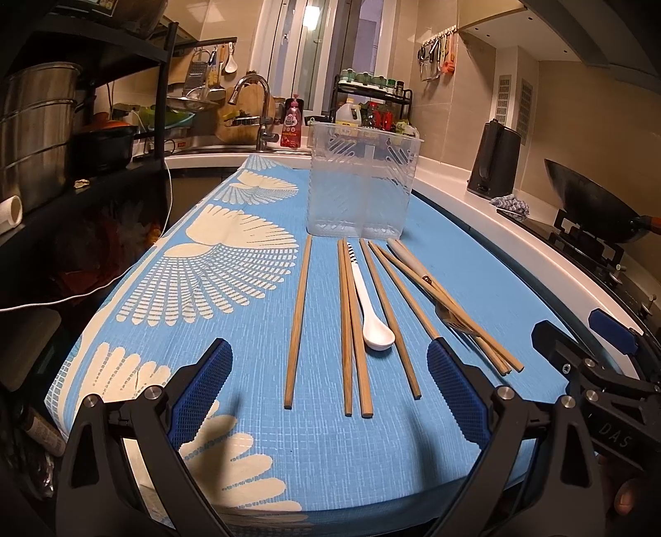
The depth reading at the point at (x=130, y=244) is 66 centimetres.
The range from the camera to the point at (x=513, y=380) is 15 centimetres.
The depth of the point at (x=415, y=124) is 108 centimetres.
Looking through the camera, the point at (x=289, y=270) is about 26 centimetres away.
